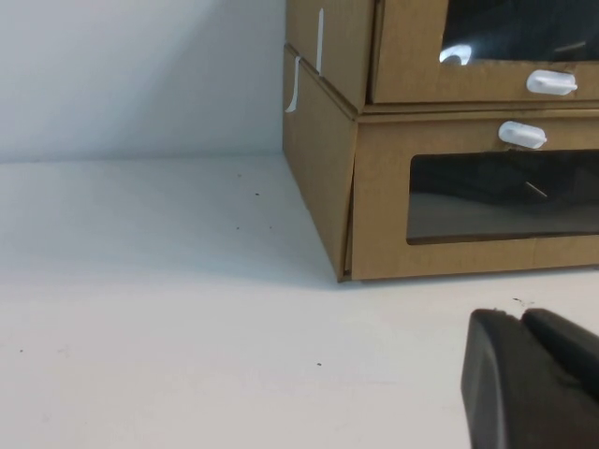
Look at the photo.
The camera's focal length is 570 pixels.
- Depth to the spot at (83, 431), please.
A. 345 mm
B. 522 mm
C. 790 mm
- A
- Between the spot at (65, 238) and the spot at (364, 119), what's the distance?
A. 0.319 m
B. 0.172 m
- A
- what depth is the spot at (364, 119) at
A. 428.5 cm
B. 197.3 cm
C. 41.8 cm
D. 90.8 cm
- C
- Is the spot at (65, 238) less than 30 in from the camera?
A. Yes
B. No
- A
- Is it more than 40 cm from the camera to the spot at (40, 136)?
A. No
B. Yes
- B
